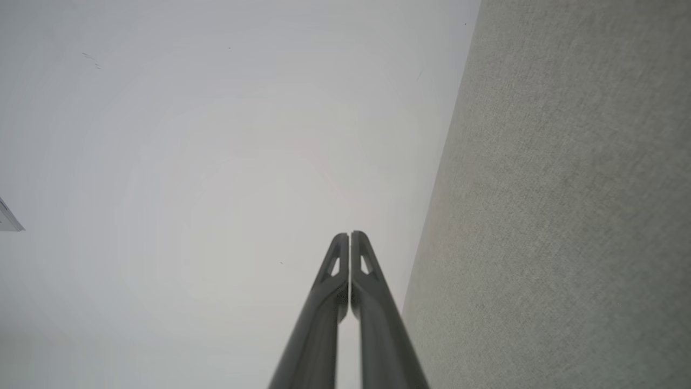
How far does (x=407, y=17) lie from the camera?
453mm

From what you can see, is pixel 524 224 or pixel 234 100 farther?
pixel 234 100

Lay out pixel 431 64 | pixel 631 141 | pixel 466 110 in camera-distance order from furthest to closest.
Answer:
1. pixel 431 64
2. pixel 466 110
3. pixel 631 141

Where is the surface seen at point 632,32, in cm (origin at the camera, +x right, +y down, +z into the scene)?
(13.7, -7.7, 11.7)

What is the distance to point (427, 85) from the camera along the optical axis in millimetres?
501

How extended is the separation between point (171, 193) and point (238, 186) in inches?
5.74

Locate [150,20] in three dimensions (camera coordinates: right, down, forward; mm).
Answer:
(-319, -285, 418)

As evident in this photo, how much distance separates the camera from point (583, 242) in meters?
0.14

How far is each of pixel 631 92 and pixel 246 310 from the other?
826 mm

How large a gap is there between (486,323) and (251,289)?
0.61 m

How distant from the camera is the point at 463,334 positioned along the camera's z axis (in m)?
0.28

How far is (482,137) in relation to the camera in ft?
0.84

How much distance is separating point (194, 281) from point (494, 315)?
692mm

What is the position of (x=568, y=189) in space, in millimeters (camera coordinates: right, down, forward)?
(131, -3, 153)

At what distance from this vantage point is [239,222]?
60.8 cm

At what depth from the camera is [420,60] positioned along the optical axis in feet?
1.58

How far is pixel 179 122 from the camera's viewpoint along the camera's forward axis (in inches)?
19.61

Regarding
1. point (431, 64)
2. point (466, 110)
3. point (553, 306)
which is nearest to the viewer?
point (553, 306)

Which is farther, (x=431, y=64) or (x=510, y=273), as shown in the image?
(x=431, y=64)

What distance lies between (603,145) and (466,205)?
15.4 centimetres

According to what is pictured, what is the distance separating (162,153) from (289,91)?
0.29m

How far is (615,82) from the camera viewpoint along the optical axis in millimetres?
127

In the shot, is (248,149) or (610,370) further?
(248,149)
